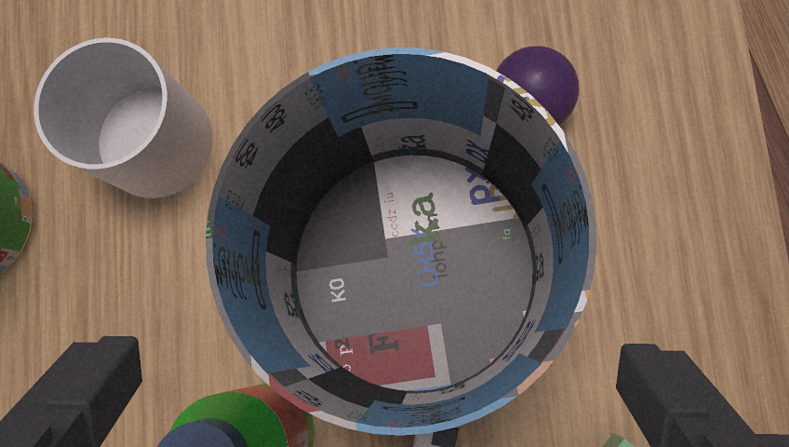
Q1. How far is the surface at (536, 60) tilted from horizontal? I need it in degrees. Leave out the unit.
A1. 21

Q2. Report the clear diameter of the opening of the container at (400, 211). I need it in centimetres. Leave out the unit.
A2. 12

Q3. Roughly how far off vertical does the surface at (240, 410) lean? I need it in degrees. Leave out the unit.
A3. 27

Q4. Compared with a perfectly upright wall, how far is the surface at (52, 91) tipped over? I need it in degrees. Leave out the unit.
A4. 0

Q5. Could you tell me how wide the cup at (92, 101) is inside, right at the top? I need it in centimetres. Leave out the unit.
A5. 5

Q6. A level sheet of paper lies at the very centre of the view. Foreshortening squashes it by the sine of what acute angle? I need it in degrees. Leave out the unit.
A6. 79

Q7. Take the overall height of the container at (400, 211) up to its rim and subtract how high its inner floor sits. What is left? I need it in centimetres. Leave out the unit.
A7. 11

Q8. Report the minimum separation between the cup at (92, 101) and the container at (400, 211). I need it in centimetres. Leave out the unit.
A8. 6

